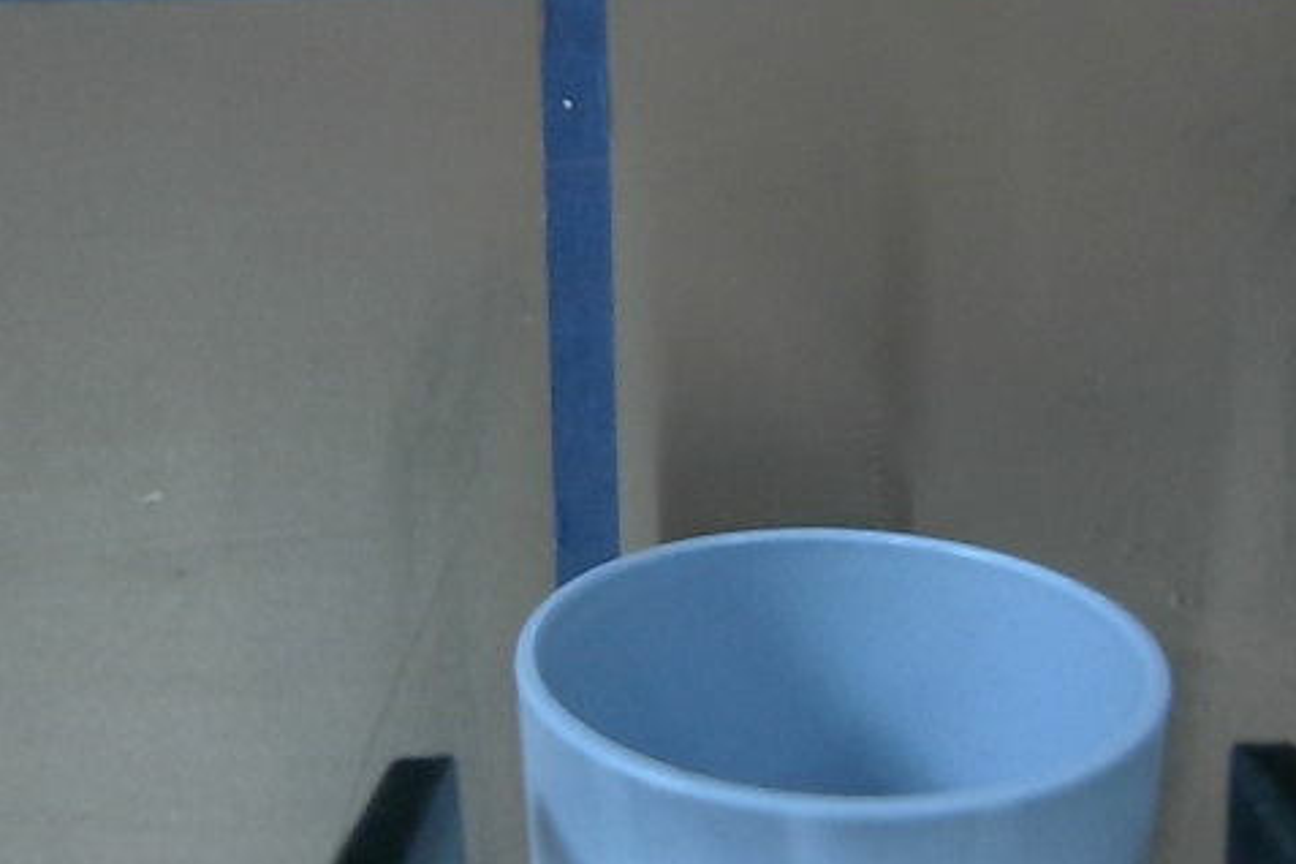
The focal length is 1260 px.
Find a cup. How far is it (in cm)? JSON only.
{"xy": [824, 748], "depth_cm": 18.0}
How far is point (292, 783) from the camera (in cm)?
19.8
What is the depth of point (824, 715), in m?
0.18
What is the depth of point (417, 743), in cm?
19.8
